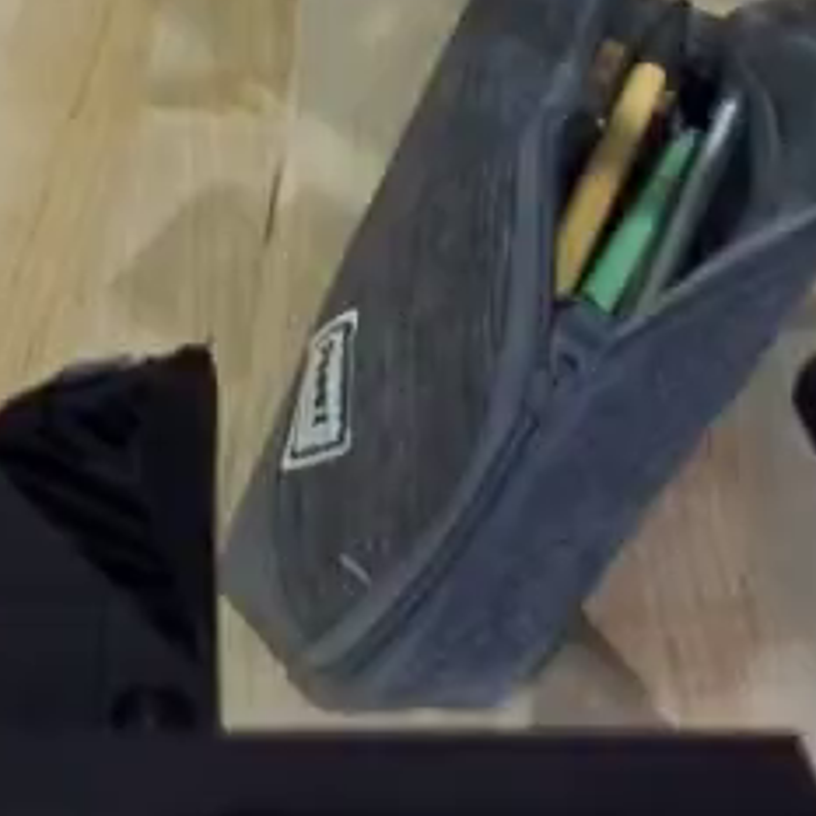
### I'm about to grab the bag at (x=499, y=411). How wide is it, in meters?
0.093

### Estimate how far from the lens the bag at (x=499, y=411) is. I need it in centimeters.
25.0

